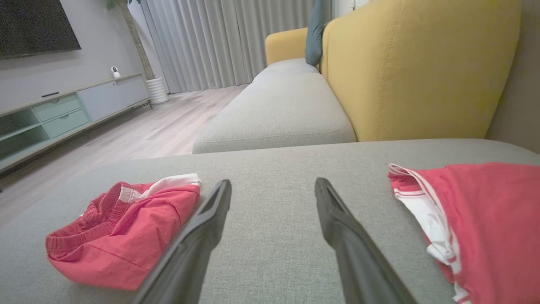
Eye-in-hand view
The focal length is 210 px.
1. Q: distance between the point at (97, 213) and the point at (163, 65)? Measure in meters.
4.331 meters
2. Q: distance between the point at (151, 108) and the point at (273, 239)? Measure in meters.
3.435 meters
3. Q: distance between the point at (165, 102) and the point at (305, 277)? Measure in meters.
3.701 meters
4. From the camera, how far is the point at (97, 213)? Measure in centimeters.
26.6 centimeters
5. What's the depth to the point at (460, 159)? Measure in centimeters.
34.6 centimeters
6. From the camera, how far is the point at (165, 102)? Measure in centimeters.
328.1 centimeters
